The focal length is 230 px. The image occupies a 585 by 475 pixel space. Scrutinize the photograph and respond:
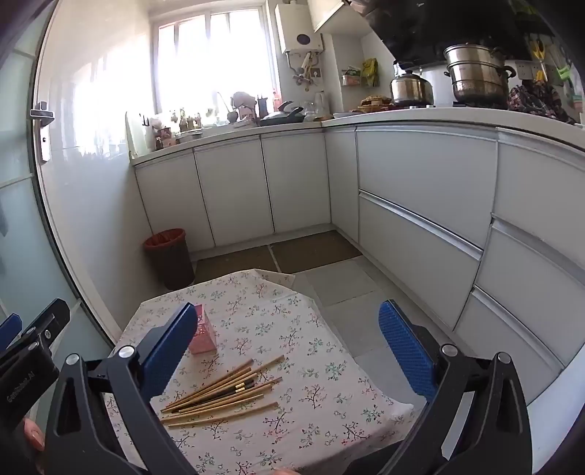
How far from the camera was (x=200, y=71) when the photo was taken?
4.696 feet

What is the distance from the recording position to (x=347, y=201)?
4.103ft

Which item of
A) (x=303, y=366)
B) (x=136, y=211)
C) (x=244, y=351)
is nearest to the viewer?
(x=303, y=366)

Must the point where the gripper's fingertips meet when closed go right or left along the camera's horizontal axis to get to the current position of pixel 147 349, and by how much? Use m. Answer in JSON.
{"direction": "left", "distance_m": 0.057}

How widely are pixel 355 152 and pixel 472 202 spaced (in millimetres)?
682

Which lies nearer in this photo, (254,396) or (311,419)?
(311,419)

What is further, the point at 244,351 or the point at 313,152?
the point at 313,152

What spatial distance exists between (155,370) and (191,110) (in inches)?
80.60

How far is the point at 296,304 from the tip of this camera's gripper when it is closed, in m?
0.52

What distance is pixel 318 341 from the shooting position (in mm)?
496

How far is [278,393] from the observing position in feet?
1.25

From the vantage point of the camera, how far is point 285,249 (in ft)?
4.83

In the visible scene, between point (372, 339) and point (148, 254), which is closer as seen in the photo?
point (372, 339)

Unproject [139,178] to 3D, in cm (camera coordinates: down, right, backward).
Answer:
(-38.8, -91.4, -112.5)

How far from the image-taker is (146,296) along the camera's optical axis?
3.355 ft

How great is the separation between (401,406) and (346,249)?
110.6cm

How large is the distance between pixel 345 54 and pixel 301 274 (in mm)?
1690

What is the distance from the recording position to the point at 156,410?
0.32 m

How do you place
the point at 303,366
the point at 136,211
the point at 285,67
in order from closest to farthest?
the point at 303,366 < the point at 136,211 < the point at 285,67

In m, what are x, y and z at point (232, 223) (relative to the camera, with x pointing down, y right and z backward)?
(-0.114, -0.357, -1.409)

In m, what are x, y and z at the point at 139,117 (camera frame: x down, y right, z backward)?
(-0.865, -1.040, -1.134)

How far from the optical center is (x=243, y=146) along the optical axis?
1.22 m

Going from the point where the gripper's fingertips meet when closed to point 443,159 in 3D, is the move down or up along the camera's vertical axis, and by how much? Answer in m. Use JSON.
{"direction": "up", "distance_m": 0.279}

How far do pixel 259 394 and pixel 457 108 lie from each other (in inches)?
32.57

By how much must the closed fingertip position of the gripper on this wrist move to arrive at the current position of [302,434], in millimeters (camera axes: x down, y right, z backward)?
(307, 23, -161)

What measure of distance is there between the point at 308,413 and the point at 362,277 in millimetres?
865

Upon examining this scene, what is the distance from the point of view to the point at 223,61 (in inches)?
57.07
